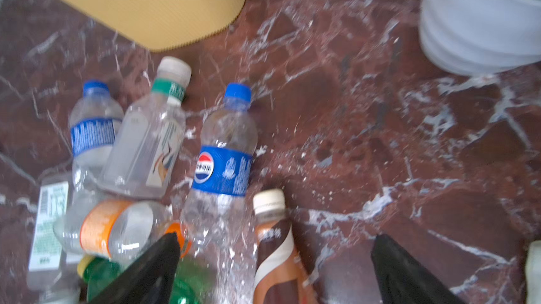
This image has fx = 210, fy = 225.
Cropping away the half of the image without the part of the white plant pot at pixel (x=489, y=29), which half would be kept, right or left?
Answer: right
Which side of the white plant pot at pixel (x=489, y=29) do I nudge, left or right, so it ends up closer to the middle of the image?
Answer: right
